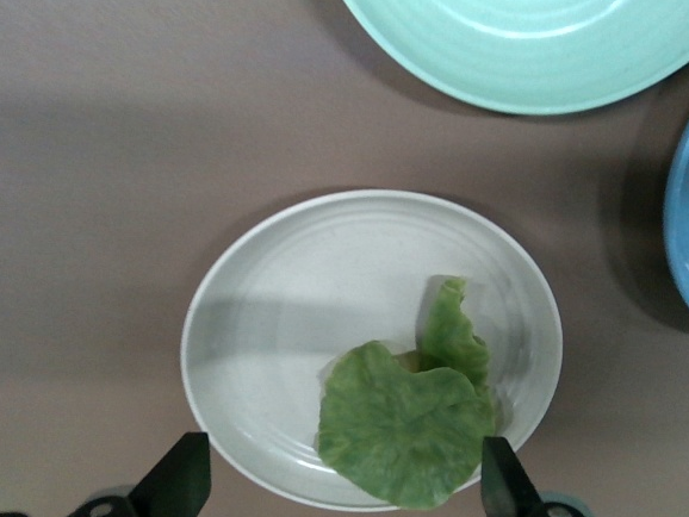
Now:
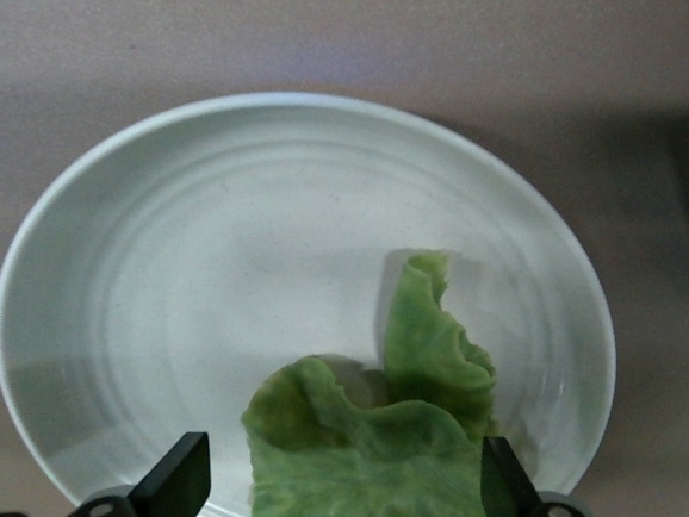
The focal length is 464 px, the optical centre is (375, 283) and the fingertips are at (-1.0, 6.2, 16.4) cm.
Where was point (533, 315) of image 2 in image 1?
[514, 318]
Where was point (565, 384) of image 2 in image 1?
[532, 362]
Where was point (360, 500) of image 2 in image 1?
[392, 444]
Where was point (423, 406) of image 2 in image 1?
[448, 371]
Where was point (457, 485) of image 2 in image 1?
[461, 429]
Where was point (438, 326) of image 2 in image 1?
[458, 323]
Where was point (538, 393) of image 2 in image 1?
[514, 368]
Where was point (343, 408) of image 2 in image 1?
[392, 374]
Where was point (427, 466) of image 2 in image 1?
[441, 416]
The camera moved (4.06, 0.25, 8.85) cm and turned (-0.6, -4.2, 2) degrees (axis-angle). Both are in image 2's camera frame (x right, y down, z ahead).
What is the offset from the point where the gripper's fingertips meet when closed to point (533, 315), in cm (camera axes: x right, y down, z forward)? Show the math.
Match in image 1: (514, 318)
Lens distortion: small
Corrected for the turn = (514, 318) rotated by (0.6, 4.2, -2) degrees = (553, 308)
Parallax in x = 553 - 533 = 20 px
Pixels from centre = 553 - 375 = 178 px
Depth = (focal length * move right - pixels from centre * move ahead) / parallax = (464 * 4.06 - 178 * 8.85) / 20 = (1883.84 - 1575.3) / 20 = 308.54 / 20 = 15.4 cm
Right of the camera = (x - centre x) * depth / focal length = (533 - 375) * 15.4 / 464 = 5.2 cm
Down from the camera = (y - centre y) * depth / focal length = (315 - 283) * 15.4 / 464 = 1.1 cm
Offset = (right, down, depth) - fingertips = (5.2, 1.1, 15.4) - (-1.0, 6.2, 16.4) = (6.2, -5.1, -1.0) cm
Between the fingers? no
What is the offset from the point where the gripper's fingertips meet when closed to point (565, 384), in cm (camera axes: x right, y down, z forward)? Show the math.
Match in image 1: (532, 362)
Lens distortion: small
Corrected for the turn = (532, 362) rotated by (0.6, 4.2, -2) degrees = (573, 353)
Parallax in y = 353 - 384 = -31 px
Pixels from centre = 353 - 283 = 70 px
Depth = (focal length * move down - pixels from centre * move ahead) / parallax = (464 * 0.25 - 70 * 8.85) / (-31) = (116 - 619.5) / (-31) = -503.5 / (-31) = 16.2 cm
Right of the camera = (x - centre x) * depth / focal length = (565 - 375) * 16.2 / 464 = 6.6 cm
Down from the camera = (y - centre y) * depth / focal length = (384 - 283) * 16.2 / 464 = 3.5 cm
Offset = (right, down, depth) - fingertips = (6.6, 3.5, 16.2) - (-1.0, 6.2, 16.4) = (7.6, -2.7, -0.2) cm
Between the fingers? no
